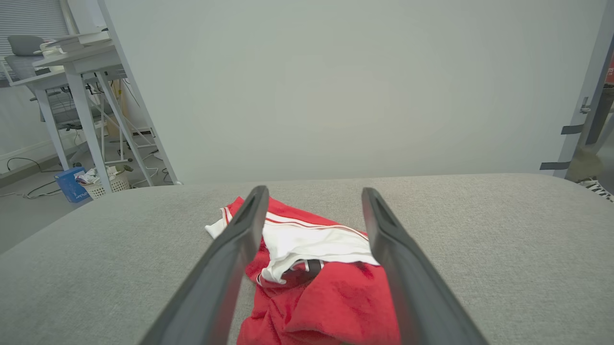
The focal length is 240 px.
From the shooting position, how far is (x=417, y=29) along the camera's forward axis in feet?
1.651

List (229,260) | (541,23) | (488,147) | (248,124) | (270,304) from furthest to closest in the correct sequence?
1. (248,124)
2. (488,147)
3. (541,23)
4. (270,304)
5. (229,260)

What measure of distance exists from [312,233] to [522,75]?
1.935 ft

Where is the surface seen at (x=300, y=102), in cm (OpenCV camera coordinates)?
(-1.5, -18.8, 64.3)

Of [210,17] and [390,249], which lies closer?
[390,249]

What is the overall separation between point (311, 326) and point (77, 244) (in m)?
0.457

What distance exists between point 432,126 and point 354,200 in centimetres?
34.6

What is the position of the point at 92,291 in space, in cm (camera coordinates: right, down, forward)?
(-27.4, 15.5, 29.1)

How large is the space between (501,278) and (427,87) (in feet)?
1.482

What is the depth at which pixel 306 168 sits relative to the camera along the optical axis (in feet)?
2.404

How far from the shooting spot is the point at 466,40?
49.1 centimetres

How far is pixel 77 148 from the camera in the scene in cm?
226.6

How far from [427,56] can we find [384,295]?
54.1 cm

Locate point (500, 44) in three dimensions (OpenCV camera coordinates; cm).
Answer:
(41.1, -26.8, 48.0)

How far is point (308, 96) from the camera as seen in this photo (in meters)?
0.630

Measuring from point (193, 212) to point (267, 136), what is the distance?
0.350 meters

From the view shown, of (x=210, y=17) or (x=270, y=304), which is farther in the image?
(x=210, y=17)

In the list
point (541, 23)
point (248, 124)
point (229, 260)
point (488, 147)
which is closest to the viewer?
point (229, 260)

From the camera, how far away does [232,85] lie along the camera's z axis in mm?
666

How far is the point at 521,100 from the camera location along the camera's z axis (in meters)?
0.520

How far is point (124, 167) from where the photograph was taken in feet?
4.920

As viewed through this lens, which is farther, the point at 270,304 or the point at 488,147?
the point at 488,147

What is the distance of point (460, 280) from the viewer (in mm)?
239
